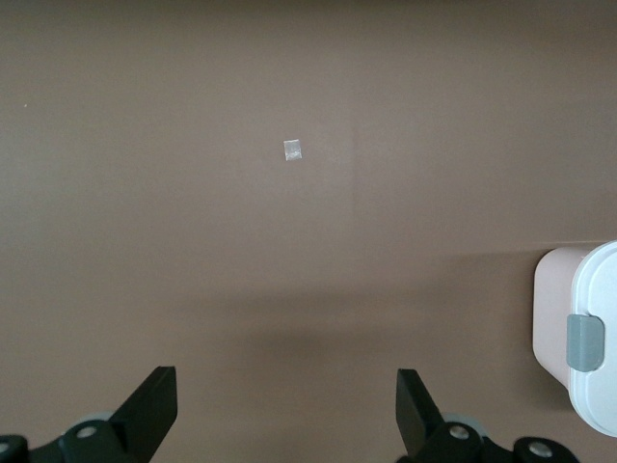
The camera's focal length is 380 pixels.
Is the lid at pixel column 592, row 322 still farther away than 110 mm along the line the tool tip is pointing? Yes.
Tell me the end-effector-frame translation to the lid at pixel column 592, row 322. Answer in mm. Right by 321 mm, down by 56 mm, forward by 243 mm.
